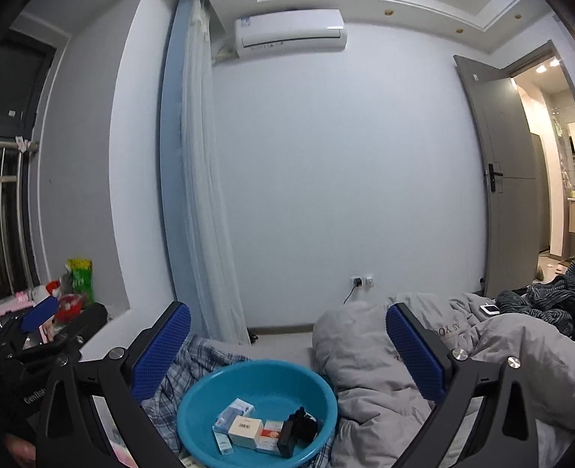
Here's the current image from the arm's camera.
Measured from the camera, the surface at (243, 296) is 63.8 in away.
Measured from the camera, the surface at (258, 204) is 60.2 in away.
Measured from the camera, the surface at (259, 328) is 64.5 in away.
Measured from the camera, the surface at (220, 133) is 58.4 in away.
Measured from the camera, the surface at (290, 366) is 20.5 in away.
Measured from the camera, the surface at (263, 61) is 54.6 in away.
